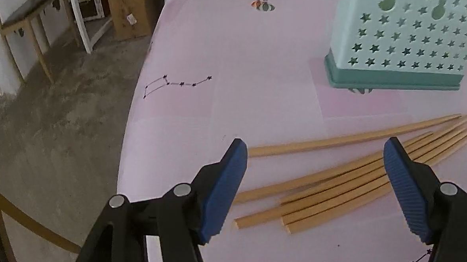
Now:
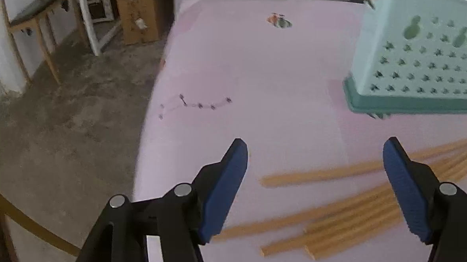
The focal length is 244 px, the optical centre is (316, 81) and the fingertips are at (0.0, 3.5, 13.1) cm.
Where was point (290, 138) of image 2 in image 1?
[270, 113]
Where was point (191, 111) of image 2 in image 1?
[173, 89]
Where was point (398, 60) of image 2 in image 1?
[376, 33]
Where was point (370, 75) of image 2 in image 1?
[347, 48]
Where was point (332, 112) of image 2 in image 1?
[313, 88]
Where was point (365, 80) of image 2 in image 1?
[342, 54]
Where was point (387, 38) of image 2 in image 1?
[363, 9]
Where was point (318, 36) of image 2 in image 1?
[300, 18]
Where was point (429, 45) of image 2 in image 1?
[407, 16]
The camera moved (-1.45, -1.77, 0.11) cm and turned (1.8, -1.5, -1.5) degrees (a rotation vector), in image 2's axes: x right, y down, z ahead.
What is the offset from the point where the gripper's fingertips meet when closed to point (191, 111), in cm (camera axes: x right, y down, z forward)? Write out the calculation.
In image 1: (173, 89)
Lens distortion: too large to triangulate
Depth ≈ 21.6 cm
Right of the camera ≈ -12.3 cm
Down from the camera ≈ 3.0 cm
From the fingertips = (right, down, depth) − fingertips = (-12.3, 3.0, 21.6) − (0.0, 3.5, 13.1) = (-12.3, -0.5, 8.5) cm
Is that point where the fingertips would close? no
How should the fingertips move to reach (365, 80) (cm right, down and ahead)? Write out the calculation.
In image 1: (342, 54)
Lens distortion: small
Corrected for the turn = (342, 54) rotated by (-1.8, 1.5, 1.5) degrees = (349, 62)
Parallax in y = 62 − 80 = -18 px
Pixels from centre = 62 − 81 = -19 px
Depth = (focal length × move down − pixels from centre × move ahead) ÷ parallax = (244 × (-1.77) − (-19) × 0.11) ÷ (-18) = (-431.88 − (-2.09)) ÷ (-18) = -429.79 ÷ (-18) = 23.9 cm
Right of the camera = (x − centre x) × depth ÷ focal length = (365 − 316) × 23.9 ÷ 244 = 4.8 cm
Down from the camera = (y − centre y) × depth ÷ focal length = (80 − 81) × 23.9 ÷ 244 = -0.1 cm
From the fingertips = (right, down, depth) − fingertips = (4.8, -0.1, 23.9) − (0.0, 3.5, 13.1) = (4.8, -3.6, 10.8) cm
Is that point where the fingertips would close? no
